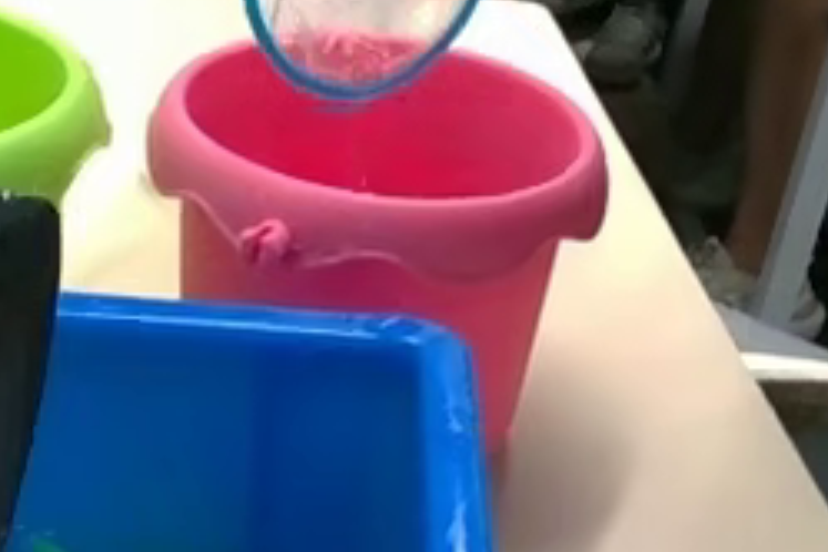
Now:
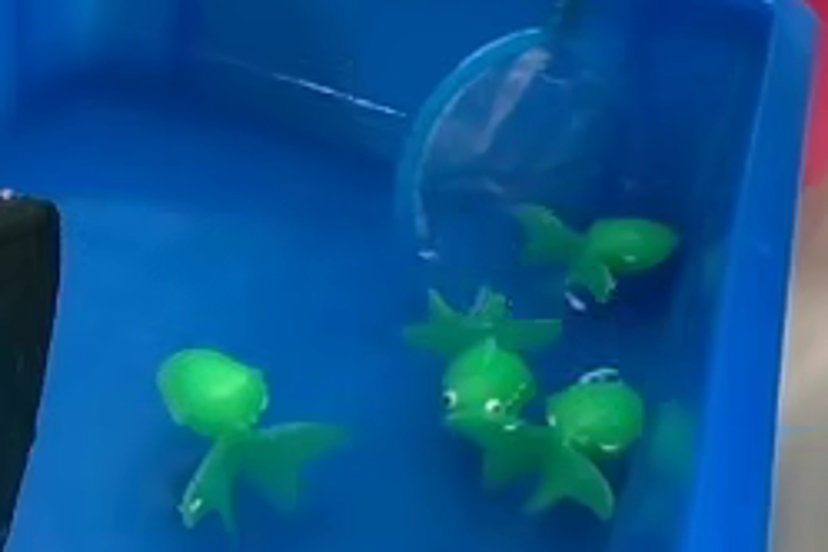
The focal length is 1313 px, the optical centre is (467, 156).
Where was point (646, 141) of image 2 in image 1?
[300, 498]
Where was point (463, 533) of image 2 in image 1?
out of view
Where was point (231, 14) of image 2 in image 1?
out of view
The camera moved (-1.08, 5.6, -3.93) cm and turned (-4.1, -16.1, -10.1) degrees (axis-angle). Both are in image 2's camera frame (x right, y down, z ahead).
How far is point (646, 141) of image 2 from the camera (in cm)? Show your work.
Same point in image 1: (300, 498)
Lens distortion: small
With the camera's turn undone = (300, 498) rotated by (4.1, 16.1, 10.1) degrees = (621, 397)
Disparity in y = 397 - 141 = 256 px
Pixels from centre = 397 - 156 = 241 px
Depth = (focal length · move down - pixels from centre · move ahead) / disparity = (1313 · 5.6 - 241 · (-3.93)) / 256 = (7352.8 - (-947.13)) / 256 = 8299.93 / 256 = 32.4 cm
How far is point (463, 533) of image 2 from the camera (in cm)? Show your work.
Same point in image 1: out of view, so can't triangulate
Depth ≈ 23.6 cm
